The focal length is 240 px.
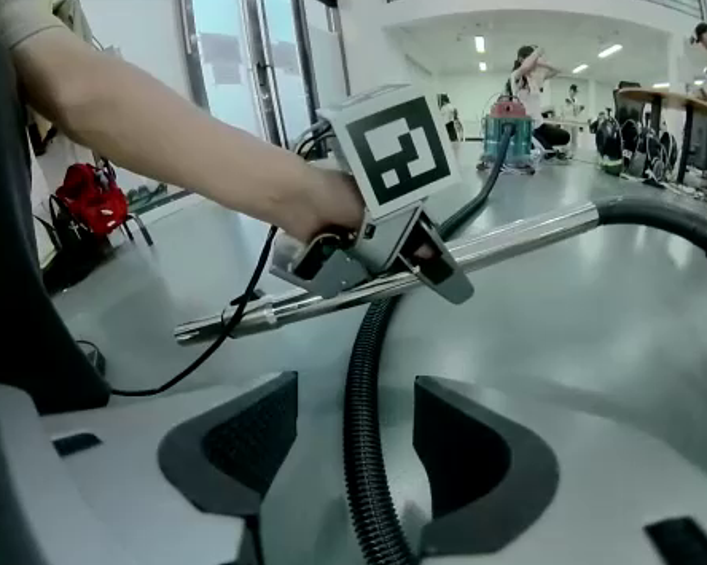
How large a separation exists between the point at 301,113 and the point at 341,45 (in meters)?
1.683

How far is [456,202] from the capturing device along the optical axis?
2.774 ft

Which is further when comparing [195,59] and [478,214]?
[195,59]

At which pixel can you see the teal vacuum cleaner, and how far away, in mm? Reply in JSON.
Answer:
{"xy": [510, 132], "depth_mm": 1004}

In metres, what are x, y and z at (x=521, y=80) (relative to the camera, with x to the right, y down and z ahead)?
(1.371, -1.602, 1.315)

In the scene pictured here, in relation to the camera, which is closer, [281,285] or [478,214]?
[281,285]

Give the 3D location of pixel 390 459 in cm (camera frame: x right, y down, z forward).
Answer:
(3.8, 18.0, 21.7)

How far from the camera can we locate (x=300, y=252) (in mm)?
180

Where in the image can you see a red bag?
(93, 196)

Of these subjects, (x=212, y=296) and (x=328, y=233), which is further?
(x=212, y=296)

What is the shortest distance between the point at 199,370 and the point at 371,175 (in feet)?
1.265

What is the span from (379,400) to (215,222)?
1.166 meters

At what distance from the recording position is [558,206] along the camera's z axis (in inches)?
27.75

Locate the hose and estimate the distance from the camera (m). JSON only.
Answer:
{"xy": [365, 405], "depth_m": 0.254}

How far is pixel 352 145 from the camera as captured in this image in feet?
0.391

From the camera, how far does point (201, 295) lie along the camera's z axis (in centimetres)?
52.2

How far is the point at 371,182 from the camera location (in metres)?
0.130

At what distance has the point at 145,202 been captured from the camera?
155.2 cm

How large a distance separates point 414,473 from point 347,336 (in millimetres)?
209

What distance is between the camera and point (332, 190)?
159mm
